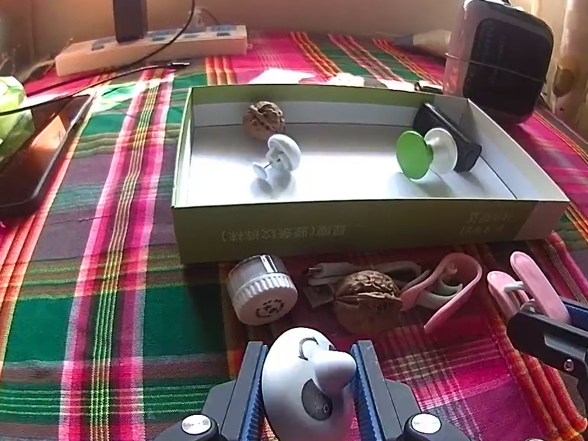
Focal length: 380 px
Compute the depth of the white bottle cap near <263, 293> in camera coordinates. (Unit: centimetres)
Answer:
14.4 centimetres
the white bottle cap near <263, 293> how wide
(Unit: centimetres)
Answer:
2.5 centimetres
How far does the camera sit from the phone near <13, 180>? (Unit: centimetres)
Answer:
19.8 centimetres
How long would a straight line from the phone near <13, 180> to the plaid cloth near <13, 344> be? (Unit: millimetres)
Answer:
133 millimetres
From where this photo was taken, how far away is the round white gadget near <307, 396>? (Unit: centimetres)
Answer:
9.7 centimetres
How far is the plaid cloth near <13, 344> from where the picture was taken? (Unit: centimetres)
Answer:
13.4 centimetres
